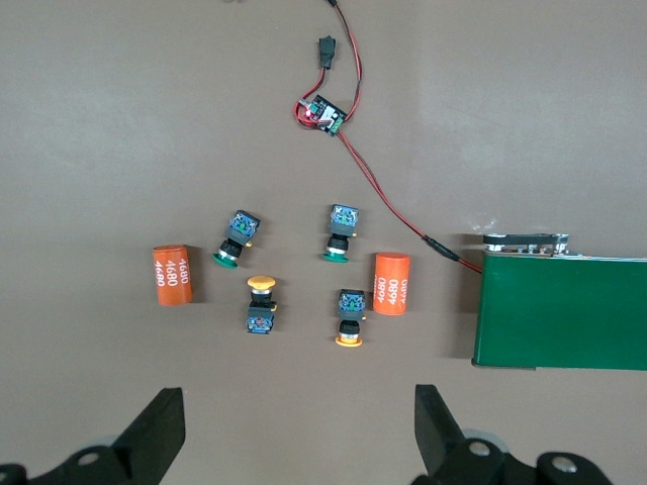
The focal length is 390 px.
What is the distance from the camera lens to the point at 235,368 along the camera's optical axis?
1.974ft

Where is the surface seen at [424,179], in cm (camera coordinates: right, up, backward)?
(13.6, 9.5, -54.9)

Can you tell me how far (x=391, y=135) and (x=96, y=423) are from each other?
2.087 ft

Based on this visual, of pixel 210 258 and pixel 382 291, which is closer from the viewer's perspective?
pixel 382 291

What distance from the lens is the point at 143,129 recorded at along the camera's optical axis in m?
0.54

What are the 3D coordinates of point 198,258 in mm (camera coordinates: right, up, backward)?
(-188, -16, -574)

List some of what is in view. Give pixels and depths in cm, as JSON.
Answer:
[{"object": "long dark green conveyor belt", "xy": [566, 312], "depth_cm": 50.5}, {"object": "small circuit board", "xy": [324, 111], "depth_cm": 52.4}]

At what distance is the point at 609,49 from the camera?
0.52 metres

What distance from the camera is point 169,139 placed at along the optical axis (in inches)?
21.43

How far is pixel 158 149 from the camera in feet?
1.79

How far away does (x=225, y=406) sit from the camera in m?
0.61

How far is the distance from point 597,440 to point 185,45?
2.777 feet

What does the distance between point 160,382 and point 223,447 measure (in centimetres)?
14.6

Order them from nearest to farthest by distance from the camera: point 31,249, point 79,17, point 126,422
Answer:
point 79,17 < point 31,249 < point 126,422

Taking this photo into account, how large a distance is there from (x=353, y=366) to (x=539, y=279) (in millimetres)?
289

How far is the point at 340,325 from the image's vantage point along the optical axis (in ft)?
1.85

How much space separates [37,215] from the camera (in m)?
0.56

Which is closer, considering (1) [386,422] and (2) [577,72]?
(2) [577,72]
